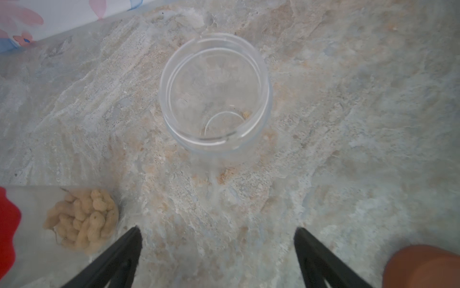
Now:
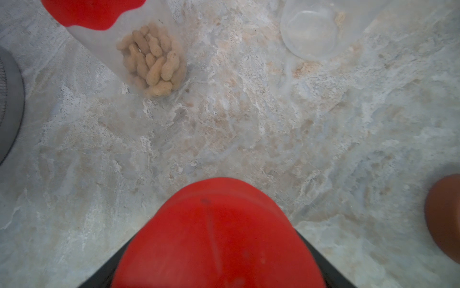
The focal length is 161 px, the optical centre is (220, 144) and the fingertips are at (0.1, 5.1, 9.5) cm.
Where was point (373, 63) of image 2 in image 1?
[290, 146]
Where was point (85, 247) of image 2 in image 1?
out of view
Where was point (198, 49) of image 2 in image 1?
[129, 181]
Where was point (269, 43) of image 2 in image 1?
[190, 154]
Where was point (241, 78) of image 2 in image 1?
[171, 199]
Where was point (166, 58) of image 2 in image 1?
[89, 222]
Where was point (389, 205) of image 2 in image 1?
out of view
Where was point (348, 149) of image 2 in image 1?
[289, 249]
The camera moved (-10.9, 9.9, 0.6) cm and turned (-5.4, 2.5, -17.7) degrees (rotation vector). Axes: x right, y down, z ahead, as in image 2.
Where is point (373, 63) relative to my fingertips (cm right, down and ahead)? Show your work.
Same point in image 1: (290, 146)
Lens distortion: small
Without the rotation = (290, 146) rotated by (5.4, -2.5, 17.7) degrees = (280, 151)
Disparity in x = 280 - 373 = -93 px
Pixels from centre = 280 - 220 = 60 px
Depth = (focal length * move right - pixels from centre * move ahead) / disparity = (161 * (-10.9) - 60 * 0.6) / (-93) = (-1754.9 - 36) / (-93) = -1790.9 / (-93) = 19.3 cm
Right of the camera ~ 18.5 cm
Down from the camera ~ -9.0 cm
Offset = (right, down, depth) - fingertips = (18.5, -9.0, 19.3) - (0.1, 5.1, 9.5) = (18.4, -14.1, 9.8) cm
Between the fingers? no
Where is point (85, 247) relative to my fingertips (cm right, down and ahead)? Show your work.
Same point in image 1: out of view, so can't triangulate
Depth ~ 17.5 cm
Right of the camera ~ -14.6 cm
Down from the camera ~ 10.5 cm
Offset = (right, down, depth) - fingertips = (-14.6, 10.5, 17.5) - (0.1, 5.1, 9.5) = (-14.7, 5.4, 8.0) cm
Between the fingers? no
